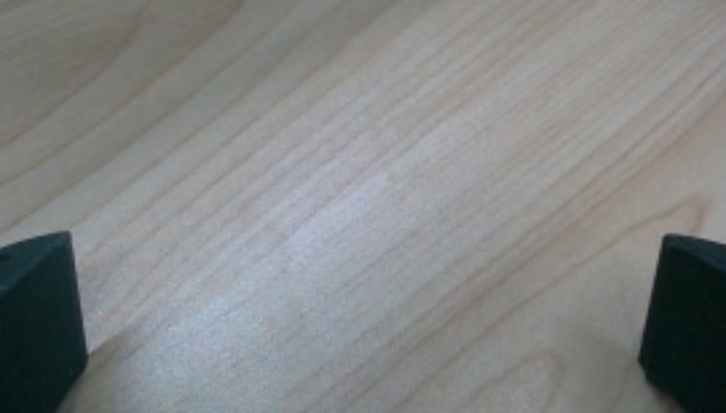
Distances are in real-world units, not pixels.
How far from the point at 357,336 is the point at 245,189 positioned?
0.049 m

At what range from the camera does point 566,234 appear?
145 millimetres

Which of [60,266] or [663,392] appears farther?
[663,392]

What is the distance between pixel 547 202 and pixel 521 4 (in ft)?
0.285

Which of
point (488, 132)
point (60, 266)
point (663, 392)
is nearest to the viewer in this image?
point (60, 266)

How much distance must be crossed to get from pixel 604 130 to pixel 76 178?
143 mm

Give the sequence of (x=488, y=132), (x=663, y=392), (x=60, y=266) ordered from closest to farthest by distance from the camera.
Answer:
(x=60, y=266) < (x=663, y=392) < (x=488, y=132)

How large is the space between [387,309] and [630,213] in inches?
2.68

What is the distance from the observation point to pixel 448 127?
0.165 meters

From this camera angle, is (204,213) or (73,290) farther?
(204,213)

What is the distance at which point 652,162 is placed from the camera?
6.36 inches

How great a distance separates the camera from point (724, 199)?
0.155 m

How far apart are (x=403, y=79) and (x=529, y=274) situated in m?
0.072

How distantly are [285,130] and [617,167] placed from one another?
89 millimetres

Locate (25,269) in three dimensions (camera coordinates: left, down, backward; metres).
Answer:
(0.046, 0.009, -0.075)

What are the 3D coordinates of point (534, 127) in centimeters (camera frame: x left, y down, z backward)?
(-4.7, -2.2, -16.7)

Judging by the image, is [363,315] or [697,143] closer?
[363,315]

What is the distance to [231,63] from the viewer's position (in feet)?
0.580

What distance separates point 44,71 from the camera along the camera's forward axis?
0.169 metres

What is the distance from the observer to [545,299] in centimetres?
13.3

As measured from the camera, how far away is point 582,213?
0.490 ft

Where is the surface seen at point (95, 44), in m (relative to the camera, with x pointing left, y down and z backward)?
(0.085, -0.052, -0.178)

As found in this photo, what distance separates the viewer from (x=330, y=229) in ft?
0.462
